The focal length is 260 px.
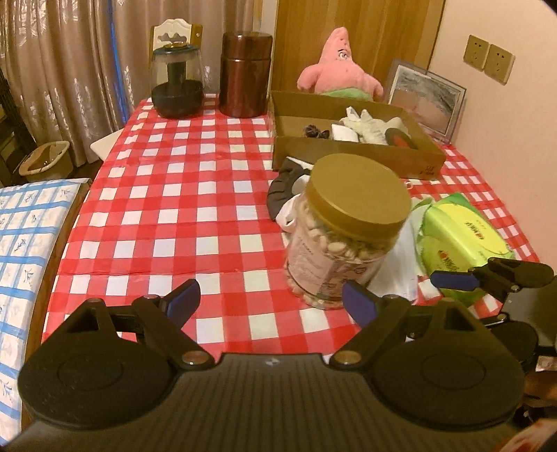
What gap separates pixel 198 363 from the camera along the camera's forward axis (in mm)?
57

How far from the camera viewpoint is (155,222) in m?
0.32

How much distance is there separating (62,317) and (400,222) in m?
0.36

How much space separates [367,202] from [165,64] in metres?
0.49

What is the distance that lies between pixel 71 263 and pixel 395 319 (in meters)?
0.35

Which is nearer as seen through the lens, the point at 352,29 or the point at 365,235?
the point at 365,235

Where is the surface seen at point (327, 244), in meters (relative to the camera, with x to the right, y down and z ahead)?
(0.044, 0.019, 0.205)

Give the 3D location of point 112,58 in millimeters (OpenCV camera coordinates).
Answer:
(-928, -945, 1075)

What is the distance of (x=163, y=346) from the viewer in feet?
0.21

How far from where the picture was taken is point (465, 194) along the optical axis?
0.43 m

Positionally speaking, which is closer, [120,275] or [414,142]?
[120,275]

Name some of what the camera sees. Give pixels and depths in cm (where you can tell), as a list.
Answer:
- nut jar (345, 229): 18.8 cm
- dark cloth (282, 188): 35.3 cm
- cardboard box (360, 150)
- glass jar (178, 83)
- green tissue pack (460, 240): 24.0 cm
- pink plush star (339, 66): 50.8 cm

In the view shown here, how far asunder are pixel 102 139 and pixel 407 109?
1293 millimetres

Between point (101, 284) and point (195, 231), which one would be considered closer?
point (101, 284)

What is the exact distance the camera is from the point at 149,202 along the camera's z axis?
34.7 cm

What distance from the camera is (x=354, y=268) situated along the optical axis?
0.21 metres

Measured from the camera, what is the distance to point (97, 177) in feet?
1.22

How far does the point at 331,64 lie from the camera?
51.7 centimetres
